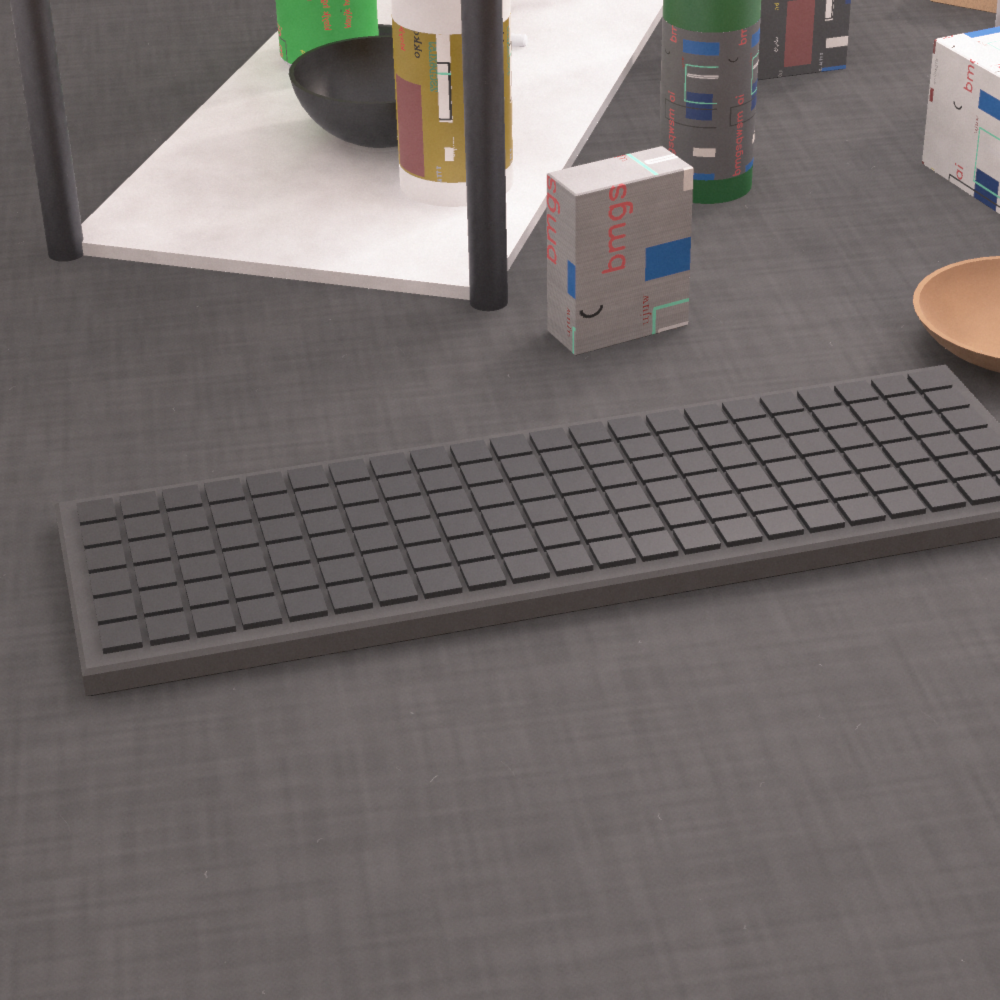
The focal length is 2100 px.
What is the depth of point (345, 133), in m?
1.25
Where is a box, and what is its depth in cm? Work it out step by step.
Pixel: (618, 249)
Edge pixels: (619, 156), (620, 342)
Size in pixels = sqrt((620 - 619)^2 + (342 - 156)^2) = 186 px
True size: about 9.5 cm
Distance = focal length * true size / size in pixels = 2100 * 9.5 / 186 = 107.3 cm
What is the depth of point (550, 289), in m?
1.08
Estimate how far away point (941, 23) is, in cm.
145.4
